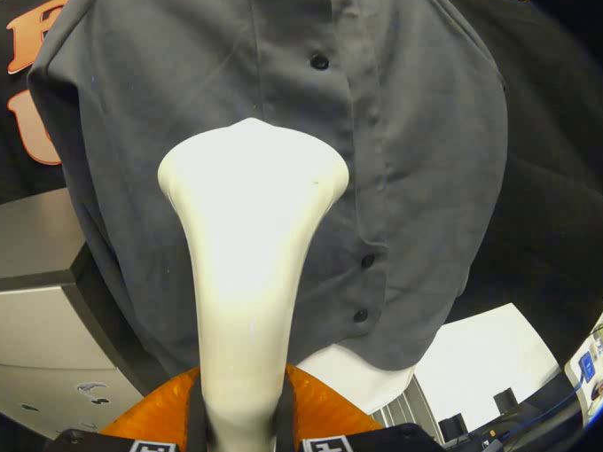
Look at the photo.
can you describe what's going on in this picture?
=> a gripper with orange parts is holding a smooth, pale object with a wide flared head up in front of some clothing. there's dark fabric hanging behind it, with pale furniture off to the lower left. some orange letters show in the upper left corner.
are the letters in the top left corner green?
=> no, they're orange
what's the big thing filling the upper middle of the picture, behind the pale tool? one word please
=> shirt
Estimate the distance between the camera and the dark grey button-front shirt near (198, 79). Use mm. Roughly is fine.
=> 184 mm, roughly.
